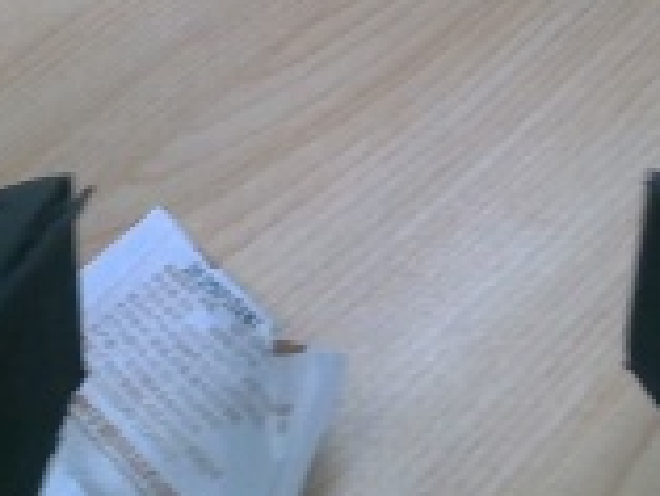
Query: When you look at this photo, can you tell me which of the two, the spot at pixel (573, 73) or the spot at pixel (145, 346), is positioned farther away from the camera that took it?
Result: spot at pixel (573, 73)
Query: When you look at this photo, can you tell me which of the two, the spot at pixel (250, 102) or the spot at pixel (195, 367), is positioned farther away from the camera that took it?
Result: spot at pixel (250, 102)
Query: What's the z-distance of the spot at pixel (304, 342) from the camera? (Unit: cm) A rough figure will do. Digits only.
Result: 16
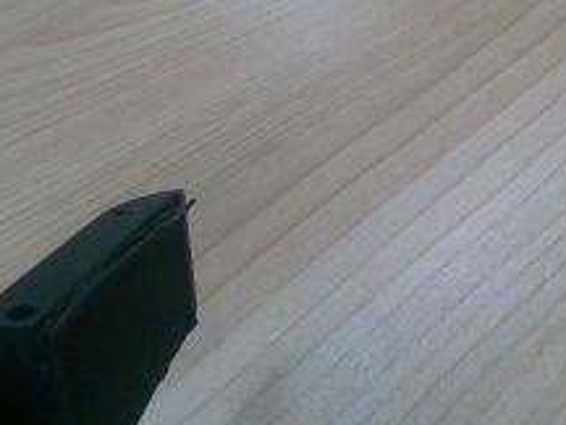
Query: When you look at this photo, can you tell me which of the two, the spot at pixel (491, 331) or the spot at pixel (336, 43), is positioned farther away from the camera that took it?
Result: spot at pixel (336, 43)
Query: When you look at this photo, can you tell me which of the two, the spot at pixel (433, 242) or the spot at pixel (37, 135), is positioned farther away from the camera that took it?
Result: spot at pixel (37, 135)
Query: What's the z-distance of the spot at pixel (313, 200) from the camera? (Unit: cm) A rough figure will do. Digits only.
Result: 16
